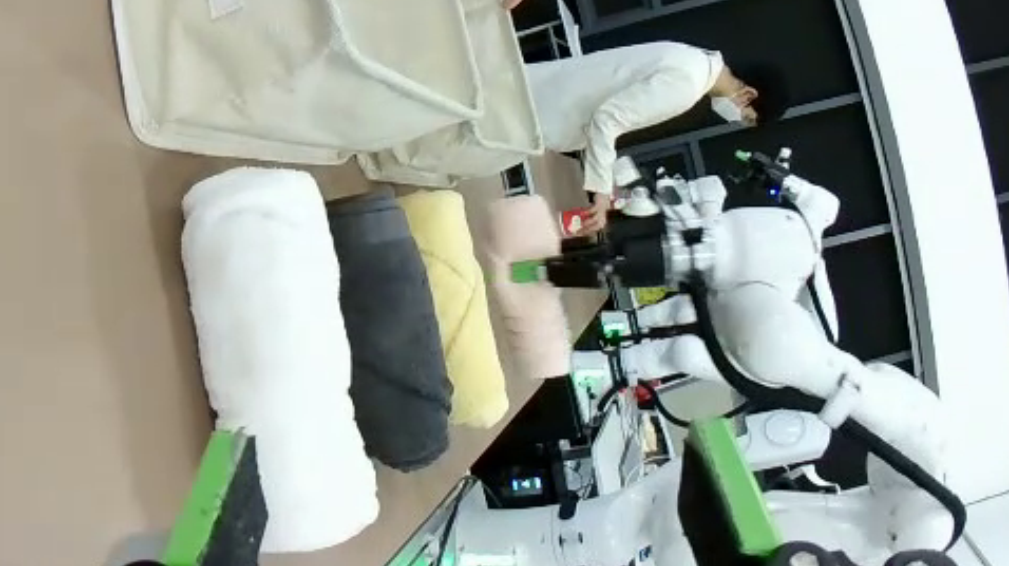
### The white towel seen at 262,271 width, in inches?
3.2 inches

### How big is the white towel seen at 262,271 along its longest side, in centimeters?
20.6 centimeters

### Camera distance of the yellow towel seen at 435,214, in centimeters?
70.3 centimeters

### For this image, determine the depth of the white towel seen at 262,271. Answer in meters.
0.387 meters

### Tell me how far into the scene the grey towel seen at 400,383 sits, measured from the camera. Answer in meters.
0.538 meters

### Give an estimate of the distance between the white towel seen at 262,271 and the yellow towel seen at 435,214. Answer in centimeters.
32.8 centimeters

